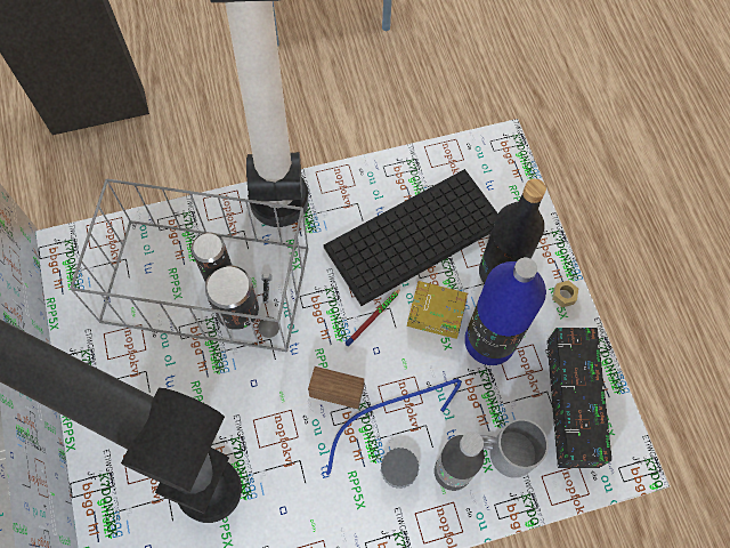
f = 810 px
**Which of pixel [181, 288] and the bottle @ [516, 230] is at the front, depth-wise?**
The bottle @ [516, 230].

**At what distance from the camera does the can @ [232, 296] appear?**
1.27 meters.

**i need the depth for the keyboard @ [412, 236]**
1.42 meters.

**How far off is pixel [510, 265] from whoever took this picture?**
1.13 meters.

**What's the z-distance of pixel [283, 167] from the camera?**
1.32 meters.

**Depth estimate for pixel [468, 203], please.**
1.45 meters.

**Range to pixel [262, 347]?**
1.35 meters.

